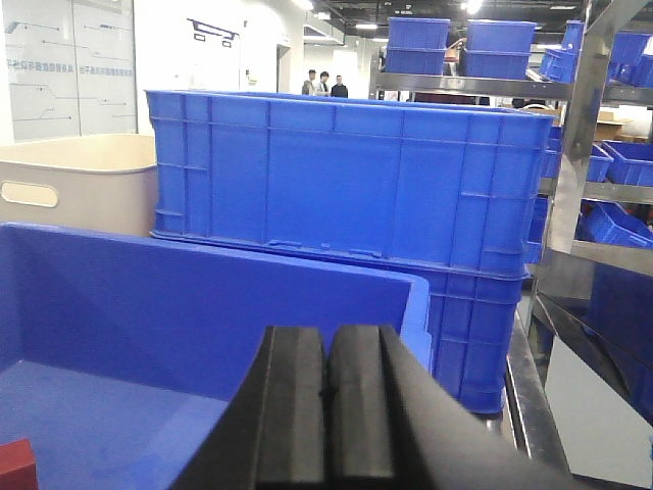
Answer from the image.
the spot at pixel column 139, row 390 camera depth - 0.553 m
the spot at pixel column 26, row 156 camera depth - 0.749 m
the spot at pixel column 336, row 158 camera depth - 0.527 m
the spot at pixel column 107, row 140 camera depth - 0.917 m
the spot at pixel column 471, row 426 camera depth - 0.076 m
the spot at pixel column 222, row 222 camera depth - 0.571 m
